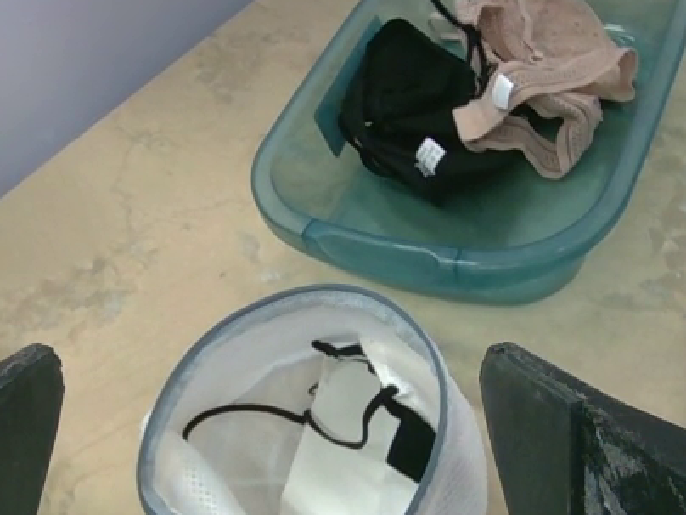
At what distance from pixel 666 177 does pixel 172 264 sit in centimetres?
37.6

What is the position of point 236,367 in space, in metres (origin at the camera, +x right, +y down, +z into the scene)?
(-0.057, 0.059, 0.388)

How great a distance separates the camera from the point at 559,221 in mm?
530

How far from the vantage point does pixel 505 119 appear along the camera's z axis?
0.542 m

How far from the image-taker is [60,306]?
0.602 m

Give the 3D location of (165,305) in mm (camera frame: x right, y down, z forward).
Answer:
(-141, 38, 574)

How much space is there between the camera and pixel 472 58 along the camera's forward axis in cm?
57.3

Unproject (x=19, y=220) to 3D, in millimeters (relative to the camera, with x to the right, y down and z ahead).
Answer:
(-315, -36, 694)

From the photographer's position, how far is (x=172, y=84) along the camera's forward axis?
773 mm

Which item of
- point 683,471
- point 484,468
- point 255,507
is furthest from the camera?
point 255,507

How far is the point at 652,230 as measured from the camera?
0.508 meters

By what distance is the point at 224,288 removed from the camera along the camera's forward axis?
0.569 metres

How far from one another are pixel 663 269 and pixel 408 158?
17.7cm

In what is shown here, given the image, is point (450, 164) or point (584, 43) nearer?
point (450, 164)

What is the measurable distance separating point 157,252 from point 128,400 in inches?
5.59

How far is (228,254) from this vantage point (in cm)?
59.1

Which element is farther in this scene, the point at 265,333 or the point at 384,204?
the point at 384,204

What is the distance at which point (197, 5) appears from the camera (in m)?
0.849

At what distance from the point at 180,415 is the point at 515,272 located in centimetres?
19.7

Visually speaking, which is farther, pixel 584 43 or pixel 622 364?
pixel 584 43

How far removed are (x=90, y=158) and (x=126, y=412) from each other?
0.312m

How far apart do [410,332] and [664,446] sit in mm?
242

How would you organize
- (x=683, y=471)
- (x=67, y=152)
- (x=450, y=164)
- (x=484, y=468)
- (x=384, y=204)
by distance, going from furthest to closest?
(x=67, y=152) > (x=384, y=204) > (x=450, y=164) > (x=484, y=468) > (x=683, y=471)
